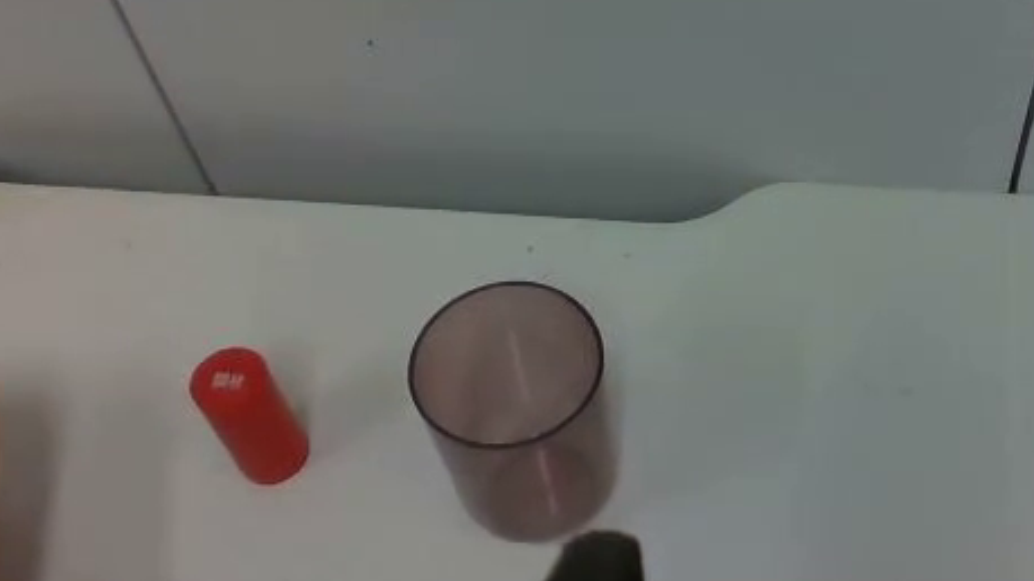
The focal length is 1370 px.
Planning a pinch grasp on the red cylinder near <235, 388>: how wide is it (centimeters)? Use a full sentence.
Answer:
A grasp on the red cylinder near <235, 388> requires a jaw opening of about 2.8 cm.
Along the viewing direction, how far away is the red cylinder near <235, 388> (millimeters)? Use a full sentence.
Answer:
Measured from the camera, the red cylinder near <235, 388> is 531 mm away.
